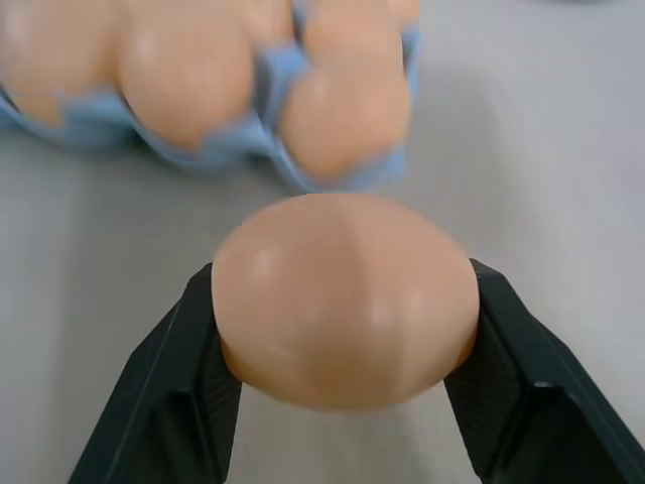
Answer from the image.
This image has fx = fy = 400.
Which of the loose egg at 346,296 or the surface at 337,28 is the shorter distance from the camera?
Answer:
the loose egg at 346,296
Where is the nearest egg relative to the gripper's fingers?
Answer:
The nearest egg is held between the gripper's two fingers.
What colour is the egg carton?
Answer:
Light blue
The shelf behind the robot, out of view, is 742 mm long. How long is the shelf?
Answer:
The shelf is 742 mm long.
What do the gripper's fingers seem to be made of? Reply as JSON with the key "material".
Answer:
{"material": "plastic"}
